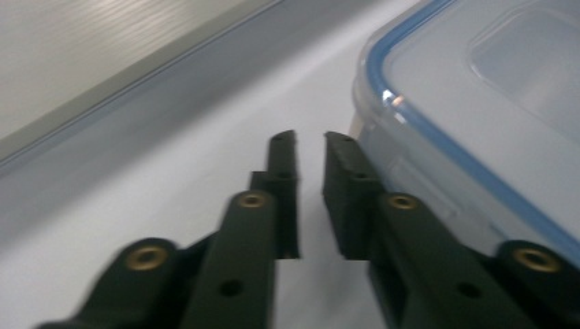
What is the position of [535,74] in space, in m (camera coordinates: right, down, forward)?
(0.139, -0.051, 0.166)

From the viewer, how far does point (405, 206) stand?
73 millimetres

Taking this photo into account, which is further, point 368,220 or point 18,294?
point 18,294

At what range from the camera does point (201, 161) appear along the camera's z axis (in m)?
0.142

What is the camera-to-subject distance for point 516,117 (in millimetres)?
153

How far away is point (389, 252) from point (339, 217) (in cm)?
2.2

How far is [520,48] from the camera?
173 millimetres

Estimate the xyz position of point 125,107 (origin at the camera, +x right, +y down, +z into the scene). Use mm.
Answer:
(-86, -30, 154)

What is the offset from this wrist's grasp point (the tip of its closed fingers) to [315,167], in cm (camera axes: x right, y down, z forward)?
(0.2, 0.0, 3.0)

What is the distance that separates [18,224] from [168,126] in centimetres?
7.6

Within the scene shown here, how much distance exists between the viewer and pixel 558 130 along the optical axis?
0.148 metres

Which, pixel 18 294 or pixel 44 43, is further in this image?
pixel 44 43

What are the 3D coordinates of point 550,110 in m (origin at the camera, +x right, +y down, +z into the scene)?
(0.138, -0.029, 0.157)

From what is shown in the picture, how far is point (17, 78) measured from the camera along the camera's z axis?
14.4 cm

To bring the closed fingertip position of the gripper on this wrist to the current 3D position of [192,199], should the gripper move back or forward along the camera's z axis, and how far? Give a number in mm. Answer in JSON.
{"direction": "forward", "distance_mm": 23}

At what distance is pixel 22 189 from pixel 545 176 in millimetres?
244

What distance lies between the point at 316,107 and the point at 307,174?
0.038 metres

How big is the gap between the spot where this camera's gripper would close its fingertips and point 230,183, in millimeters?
46

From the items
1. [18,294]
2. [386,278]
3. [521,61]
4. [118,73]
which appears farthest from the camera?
[521,61]

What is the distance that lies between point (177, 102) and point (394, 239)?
13.3cm

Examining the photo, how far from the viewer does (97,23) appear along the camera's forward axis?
16.0cm

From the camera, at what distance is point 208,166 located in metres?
0.141

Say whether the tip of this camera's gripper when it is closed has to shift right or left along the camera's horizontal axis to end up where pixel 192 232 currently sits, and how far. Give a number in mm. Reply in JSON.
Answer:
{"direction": "left", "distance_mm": 52}

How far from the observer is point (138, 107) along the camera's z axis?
0.154 meters

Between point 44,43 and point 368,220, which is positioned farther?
point 44,43

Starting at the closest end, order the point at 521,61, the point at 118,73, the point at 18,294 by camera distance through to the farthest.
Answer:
the point at 18,294 < the point at 118,73 < the point at 521,61

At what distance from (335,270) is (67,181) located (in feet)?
0.420
